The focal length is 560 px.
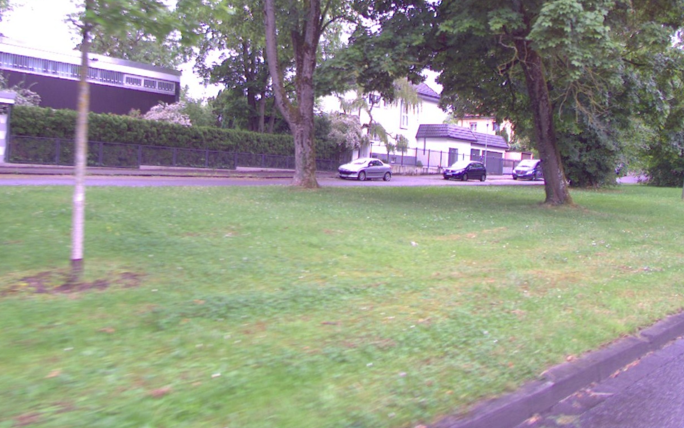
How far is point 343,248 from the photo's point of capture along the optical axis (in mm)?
7468

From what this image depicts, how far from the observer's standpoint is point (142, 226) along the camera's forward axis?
792 centimetres

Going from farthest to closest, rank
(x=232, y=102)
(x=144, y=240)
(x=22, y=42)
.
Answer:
(x=232, y=102) → (x=22, y=42) → (x=144, y=240)

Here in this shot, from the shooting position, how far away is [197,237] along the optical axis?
24.5ft

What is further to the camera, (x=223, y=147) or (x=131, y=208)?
(x=223, y=147)

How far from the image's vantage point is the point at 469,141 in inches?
2258

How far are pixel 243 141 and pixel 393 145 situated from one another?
575 inches

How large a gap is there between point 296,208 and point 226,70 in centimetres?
2468

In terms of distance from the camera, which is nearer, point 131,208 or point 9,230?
point 9,230

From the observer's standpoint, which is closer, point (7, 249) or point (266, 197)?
point (7, 249)

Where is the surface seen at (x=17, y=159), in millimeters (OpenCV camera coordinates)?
(-14262, -2273, 23282)

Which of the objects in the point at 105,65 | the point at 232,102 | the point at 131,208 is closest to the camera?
the point at 131,208

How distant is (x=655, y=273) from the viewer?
7432mm

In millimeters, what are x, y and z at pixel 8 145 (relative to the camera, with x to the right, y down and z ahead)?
(-14461, -2838, 22957)

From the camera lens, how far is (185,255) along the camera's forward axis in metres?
6.21

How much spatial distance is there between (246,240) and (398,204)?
769cm

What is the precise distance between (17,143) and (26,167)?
1.36 meters

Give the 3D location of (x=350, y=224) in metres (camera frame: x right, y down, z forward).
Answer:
(0.13, 0.18, 9.87)

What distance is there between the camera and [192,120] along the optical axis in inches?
1260

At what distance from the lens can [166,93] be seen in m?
34.7

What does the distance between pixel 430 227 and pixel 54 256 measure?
6527mm

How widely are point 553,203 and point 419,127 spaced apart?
4113cm

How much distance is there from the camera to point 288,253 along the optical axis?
686 centimetres
